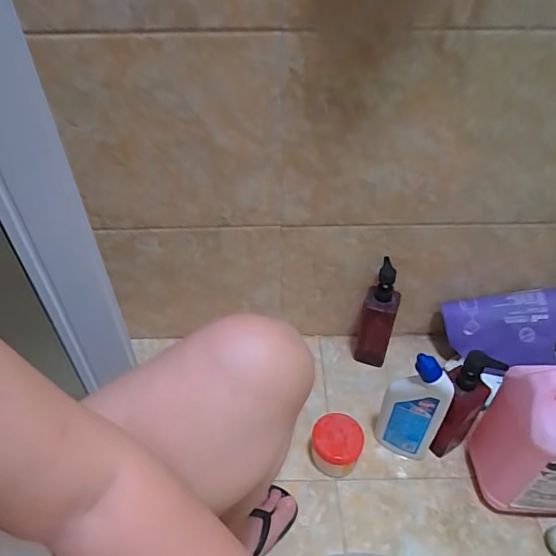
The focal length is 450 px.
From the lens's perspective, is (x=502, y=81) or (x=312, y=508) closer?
(x=502, y=81)

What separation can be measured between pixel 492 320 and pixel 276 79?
50.7 centimetres

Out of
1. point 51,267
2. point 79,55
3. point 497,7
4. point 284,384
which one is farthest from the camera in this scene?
point 497,7

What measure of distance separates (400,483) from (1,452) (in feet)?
1.884

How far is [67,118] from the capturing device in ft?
1.473

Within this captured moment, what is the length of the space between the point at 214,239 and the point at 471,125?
34.7cm

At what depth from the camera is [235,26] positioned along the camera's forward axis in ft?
1.063

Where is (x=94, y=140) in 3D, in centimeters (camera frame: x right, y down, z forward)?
(-19.2, -14.4, 46.9)

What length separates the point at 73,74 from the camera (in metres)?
0.400

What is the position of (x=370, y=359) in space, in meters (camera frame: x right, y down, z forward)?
(0.153, 0.135, 0.743)

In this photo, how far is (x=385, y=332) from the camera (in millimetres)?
696

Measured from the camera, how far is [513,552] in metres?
0.578

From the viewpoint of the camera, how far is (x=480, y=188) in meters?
0.583

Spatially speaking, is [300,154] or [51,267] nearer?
[51,267]

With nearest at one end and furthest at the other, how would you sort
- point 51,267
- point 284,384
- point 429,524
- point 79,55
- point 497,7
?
1. point 284,384
2. point 79,55
3. point 51,267
4. point 497,7
5. point 429,524

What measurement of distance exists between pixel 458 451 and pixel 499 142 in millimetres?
438

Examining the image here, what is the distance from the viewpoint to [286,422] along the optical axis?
359 mm

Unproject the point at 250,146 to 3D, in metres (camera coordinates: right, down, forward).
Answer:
(-0.029, -0.141, 0.484)

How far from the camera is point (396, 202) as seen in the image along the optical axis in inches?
23.23

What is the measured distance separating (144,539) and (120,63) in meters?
0.360

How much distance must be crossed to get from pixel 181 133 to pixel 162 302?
30.0 centimetres

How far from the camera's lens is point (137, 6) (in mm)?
332
